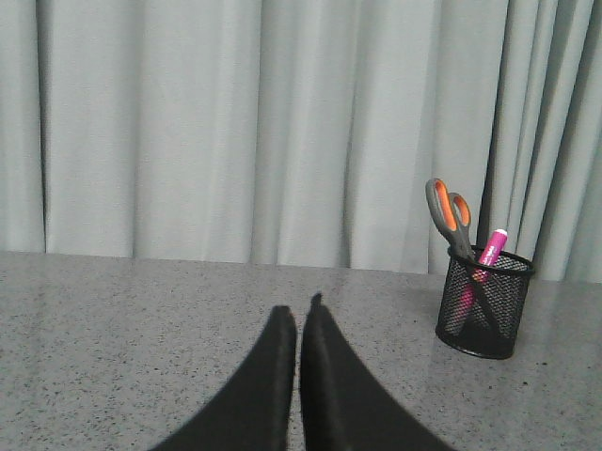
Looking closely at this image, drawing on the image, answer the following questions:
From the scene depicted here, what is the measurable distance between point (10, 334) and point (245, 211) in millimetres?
310

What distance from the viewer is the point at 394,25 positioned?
2.070 feet

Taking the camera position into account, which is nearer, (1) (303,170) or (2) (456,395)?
(2) (456,395)

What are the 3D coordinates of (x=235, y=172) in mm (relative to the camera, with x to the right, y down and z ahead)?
(-87, -46, 614)

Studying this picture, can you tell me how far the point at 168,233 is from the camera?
648 mm

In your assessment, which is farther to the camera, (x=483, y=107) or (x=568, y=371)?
(x=483, y=107)

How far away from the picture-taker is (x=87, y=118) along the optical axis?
1.855 ft

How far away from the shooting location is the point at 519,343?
0.518 meters

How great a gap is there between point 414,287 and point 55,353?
1.471 ft

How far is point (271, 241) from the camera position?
686 mm

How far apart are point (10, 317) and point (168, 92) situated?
32.5 cm

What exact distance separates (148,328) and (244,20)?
368 millimetres

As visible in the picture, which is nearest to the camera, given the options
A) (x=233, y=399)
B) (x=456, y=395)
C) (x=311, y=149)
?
(x=233, y=399)

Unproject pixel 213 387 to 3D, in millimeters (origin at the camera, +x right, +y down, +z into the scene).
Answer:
(-69, 142, 365)

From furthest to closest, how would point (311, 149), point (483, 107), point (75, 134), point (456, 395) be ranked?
point (483, 107) > point (311, 149) > point (75, 134) > point (456, 395)

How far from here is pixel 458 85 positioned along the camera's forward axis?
27.99 inches

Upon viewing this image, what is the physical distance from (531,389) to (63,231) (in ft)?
1.819

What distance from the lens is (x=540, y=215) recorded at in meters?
0.778

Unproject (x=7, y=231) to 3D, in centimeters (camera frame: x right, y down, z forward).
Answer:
(-36.5, 3.1, 58.3)

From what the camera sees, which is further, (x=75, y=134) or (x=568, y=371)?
(x=75, y=134)

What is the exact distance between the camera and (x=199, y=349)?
1.363 ft

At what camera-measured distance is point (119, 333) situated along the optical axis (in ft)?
1.402

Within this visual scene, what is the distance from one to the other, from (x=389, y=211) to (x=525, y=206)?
0.256 metres
